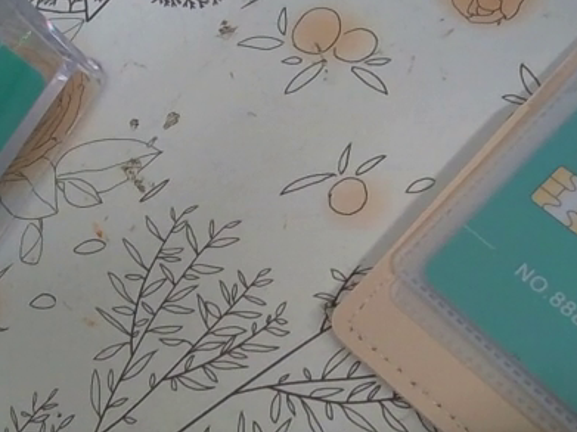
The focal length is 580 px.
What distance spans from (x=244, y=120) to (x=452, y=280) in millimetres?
58

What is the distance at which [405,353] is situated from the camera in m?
0.106

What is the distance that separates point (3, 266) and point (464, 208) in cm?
10.0

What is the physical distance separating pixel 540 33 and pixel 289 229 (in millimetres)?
68

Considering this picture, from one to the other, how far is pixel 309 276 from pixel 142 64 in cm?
6.8

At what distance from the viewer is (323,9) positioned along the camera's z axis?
141 millimetres

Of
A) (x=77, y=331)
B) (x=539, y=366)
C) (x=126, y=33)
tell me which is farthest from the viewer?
(x=126, y=33)

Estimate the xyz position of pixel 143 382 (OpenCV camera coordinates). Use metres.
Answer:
(-0.029, 0.034, 0.114)

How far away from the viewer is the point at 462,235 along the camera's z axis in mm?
111

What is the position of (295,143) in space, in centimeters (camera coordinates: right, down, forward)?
(0.1, -1.6, 12.9)

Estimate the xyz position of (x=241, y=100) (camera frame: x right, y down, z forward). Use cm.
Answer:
(-1.1, -2.6, 13.5)

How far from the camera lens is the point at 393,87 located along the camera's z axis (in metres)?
0.130

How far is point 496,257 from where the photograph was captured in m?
0.108

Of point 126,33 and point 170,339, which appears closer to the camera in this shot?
point 170,339

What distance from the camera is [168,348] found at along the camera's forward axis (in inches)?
4.55

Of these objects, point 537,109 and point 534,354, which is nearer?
point 534,354

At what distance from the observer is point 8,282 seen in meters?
0.126

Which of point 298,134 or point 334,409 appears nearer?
point 334,409

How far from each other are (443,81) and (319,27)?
0.103ft

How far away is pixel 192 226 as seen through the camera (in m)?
0.125

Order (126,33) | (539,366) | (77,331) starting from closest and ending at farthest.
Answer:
1. (539,366)
2. (77,331)
3. (126,33)

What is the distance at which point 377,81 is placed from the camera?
0.131 meters

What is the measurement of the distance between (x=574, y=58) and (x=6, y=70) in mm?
121
